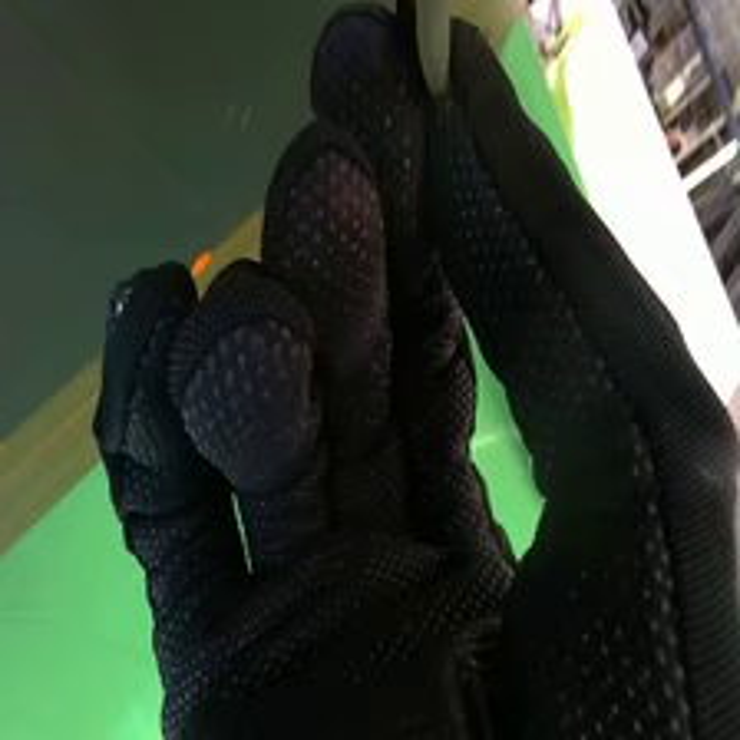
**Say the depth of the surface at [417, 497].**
9.8 centimetres.

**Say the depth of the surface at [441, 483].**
9.7 centimetres.

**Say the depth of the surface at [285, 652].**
7.7 centimetres.

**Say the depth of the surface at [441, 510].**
9.7 centimetres.

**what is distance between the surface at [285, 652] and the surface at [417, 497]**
3.9 centimetres.

